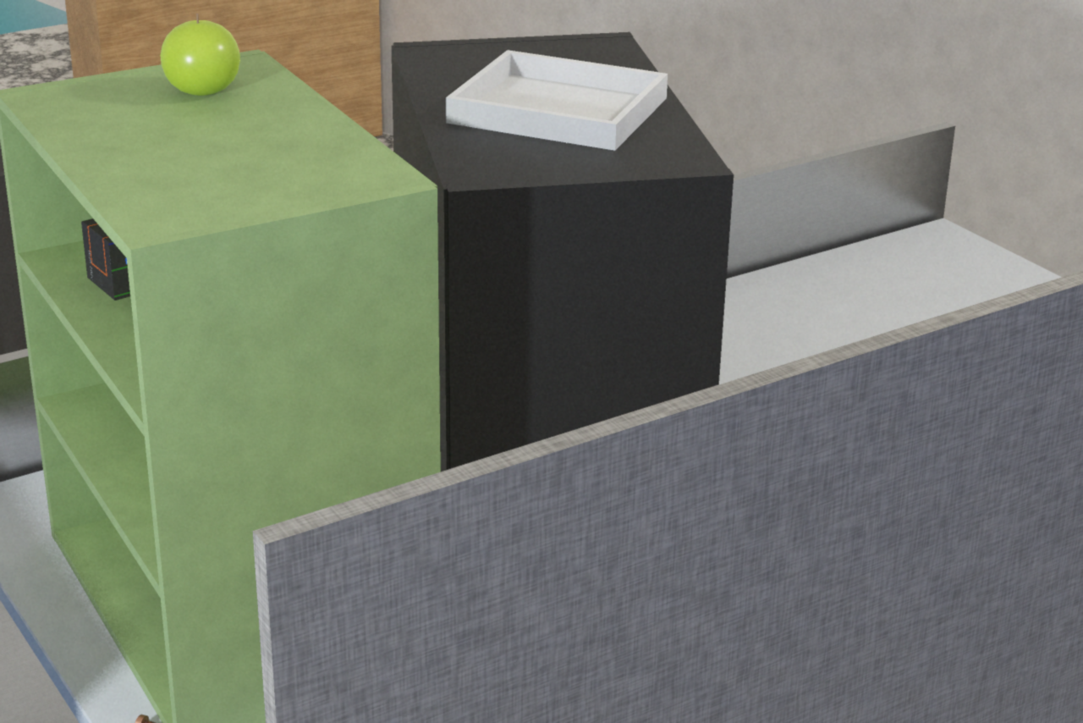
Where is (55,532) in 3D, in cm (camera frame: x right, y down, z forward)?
(-58.7, 20.7, 223.6)

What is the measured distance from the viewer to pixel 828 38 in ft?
14.135

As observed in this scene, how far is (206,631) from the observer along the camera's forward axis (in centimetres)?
185.8

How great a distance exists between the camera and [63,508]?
222.9cm

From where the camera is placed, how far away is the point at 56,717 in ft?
8.451

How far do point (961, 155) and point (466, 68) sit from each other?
7.238 ft

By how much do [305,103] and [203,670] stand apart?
1.968ft

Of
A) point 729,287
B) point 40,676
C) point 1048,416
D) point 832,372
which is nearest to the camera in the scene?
point 832,372

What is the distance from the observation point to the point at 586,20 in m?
4.812

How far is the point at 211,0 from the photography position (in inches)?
197.64

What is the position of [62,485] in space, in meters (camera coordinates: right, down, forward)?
(-0.573, 0.148, 2.215)

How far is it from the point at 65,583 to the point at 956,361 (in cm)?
109.1

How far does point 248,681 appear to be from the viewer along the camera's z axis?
1911mm

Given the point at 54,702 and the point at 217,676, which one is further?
the point at 54,702

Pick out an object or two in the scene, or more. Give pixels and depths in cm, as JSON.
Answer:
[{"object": "tray", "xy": [557, 99], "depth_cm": 212.6}]

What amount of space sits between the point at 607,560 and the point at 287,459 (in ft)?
1.421

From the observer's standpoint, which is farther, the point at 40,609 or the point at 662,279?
the point at 40,609

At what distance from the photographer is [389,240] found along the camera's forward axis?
176.7cm
